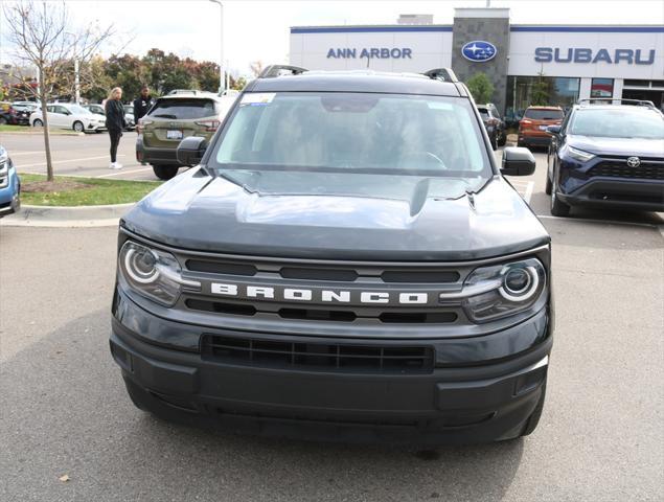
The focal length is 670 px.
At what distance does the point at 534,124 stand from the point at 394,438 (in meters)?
24.3

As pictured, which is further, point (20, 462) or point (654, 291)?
point (654, 291)

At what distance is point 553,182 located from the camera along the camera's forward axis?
35.0 ft

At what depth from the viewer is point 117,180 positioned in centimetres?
1249

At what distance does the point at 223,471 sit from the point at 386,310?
1.14 m

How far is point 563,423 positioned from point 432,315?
149 cm

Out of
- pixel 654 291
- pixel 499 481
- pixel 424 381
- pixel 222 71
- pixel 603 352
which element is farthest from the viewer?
pixel 222 71

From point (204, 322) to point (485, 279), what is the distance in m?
1.12

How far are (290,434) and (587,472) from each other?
1443 mm

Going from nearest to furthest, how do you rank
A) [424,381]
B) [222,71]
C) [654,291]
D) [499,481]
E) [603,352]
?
[424,381]
[499,481]
[603,352]
[654,291]
[222,71]

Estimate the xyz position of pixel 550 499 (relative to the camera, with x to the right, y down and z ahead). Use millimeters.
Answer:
(943, 1072, 2871)

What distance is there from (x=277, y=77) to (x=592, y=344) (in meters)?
2.96

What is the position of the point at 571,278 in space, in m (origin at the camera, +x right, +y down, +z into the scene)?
(2.44, 0.28, 6.77)

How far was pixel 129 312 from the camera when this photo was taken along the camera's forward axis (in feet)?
9.09

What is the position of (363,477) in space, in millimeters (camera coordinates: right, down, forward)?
(141, 1014, 2980)

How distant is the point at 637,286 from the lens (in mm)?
6574

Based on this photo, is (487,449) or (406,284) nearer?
(406,284)

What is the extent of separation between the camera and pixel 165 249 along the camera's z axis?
271cm

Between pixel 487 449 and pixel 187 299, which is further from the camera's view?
pixel 487 449

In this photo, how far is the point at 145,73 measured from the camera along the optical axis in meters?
68.1

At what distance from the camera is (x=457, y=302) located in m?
2.56

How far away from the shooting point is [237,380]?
2.54 meters

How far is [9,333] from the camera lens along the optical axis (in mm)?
4793
